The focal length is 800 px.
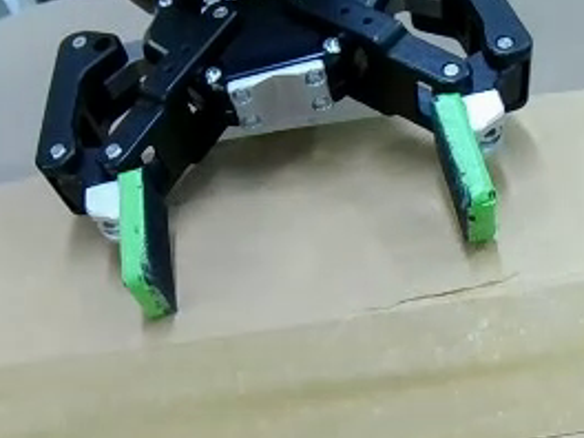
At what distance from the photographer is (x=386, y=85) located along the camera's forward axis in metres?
0.243

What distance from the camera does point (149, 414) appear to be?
0.196m

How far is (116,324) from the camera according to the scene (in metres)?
0.225

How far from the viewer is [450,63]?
0.228 m

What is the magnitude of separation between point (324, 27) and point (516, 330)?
111 mm

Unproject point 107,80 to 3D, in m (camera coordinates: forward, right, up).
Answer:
(0.258, -0.061, 0.046)

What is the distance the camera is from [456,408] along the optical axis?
18.1 cm

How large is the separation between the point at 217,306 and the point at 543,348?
0.296ft

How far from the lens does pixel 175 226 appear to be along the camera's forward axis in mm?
257

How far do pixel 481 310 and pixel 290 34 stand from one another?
0.106 meters

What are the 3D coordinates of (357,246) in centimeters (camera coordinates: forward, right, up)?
(23.2, 1.9, -0.8)

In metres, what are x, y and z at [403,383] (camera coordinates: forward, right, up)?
(0.191, 0.027, -0.040)

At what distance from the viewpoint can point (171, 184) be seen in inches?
10.03

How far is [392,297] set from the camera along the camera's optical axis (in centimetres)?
21.4

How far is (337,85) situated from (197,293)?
78 millimetres

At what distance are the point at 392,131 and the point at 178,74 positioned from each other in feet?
0.255

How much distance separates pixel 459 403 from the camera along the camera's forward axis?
0.598 ft

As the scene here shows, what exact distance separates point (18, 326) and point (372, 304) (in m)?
0.103
